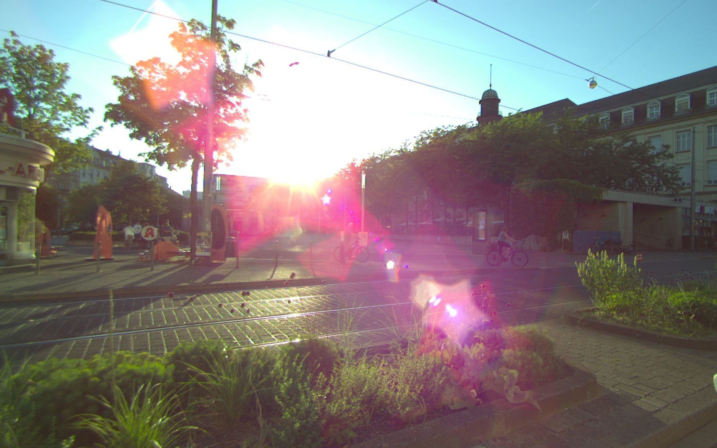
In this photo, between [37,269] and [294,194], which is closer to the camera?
[37,269]

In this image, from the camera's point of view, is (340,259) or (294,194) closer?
(340,259)

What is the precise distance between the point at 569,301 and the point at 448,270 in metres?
5.69

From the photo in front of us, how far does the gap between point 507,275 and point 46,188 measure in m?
54.5

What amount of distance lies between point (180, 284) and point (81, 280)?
3200 millimetres

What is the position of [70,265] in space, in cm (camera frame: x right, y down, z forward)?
(-955, 133, 1276)

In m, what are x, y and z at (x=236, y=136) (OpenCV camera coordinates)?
(-4.72, -3.23, 14.75)

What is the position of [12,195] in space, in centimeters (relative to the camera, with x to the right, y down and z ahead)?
(-1150, -91, 1282)

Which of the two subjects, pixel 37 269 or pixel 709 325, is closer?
pixel 709 325

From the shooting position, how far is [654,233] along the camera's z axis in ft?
121

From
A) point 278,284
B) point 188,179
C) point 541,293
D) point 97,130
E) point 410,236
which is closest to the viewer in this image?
point 541,293

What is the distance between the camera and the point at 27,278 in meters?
10.2

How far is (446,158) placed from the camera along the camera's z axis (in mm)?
42817

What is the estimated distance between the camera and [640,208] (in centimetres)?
3791

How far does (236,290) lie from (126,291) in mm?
2289

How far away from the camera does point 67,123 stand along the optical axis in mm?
19432

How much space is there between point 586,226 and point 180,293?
112 feet

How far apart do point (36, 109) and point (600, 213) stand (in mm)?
38790

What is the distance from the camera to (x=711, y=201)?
131ft

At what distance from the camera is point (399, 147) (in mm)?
48016

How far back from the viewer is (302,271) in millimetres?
12720

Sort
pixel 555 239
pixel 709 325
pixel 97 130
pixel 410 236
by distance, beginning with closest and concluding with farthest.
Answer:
pixel 709 325 < pixel 97 130 < pixel 555 239 < pixel 410 236

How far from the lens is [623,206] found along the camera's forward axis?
102ft
